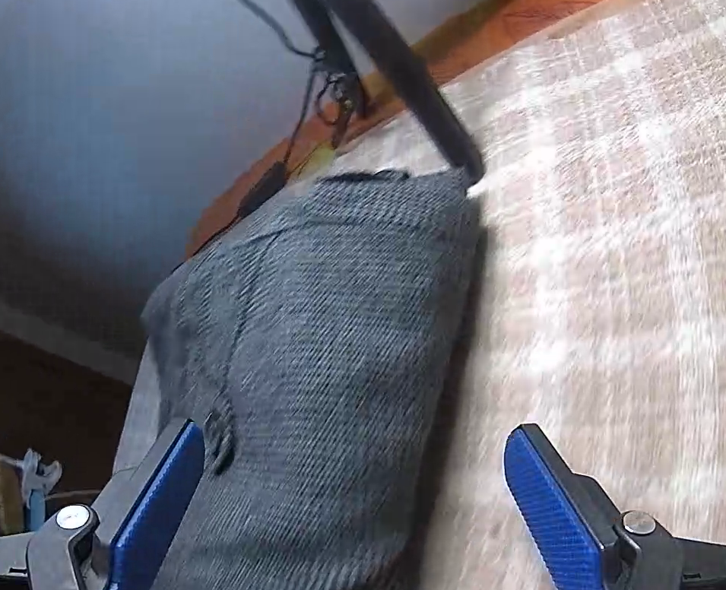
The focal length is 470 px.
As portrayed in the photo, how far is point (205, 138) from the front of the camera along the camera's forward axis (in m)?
0.419

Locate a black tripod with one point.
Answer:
[343, 21]

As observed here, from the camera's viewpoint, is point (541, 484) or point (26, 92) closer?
point (541, 484)

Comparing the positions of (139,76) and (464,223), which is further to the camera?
(139,76)

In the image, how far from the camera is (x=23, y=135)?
0.418 metres

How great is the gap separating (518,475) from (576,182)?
10.8 centimetres

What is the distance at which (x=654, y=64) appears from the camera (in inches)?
5.55

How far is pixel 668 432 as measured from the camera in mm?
103

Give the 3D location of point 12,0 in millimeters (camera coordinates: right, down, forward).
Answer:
(-291, -247, 249)

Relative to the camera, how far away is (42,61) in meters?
0.318

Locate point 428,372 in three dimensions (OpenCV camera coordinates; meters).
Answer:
(0.021, 0.026, 0.151)

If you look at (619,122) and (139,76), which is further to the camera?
(139,76)

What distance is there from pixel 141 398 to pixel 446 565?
13.82 inches

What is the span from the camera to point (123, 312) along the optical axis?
2.949ft

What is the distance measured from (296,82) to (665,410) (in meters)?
0.342

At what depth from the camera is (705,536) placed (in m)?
0.083

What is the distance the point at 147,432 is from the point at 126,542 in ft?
1.084

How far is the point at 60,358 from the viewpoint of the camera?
3.656 ft
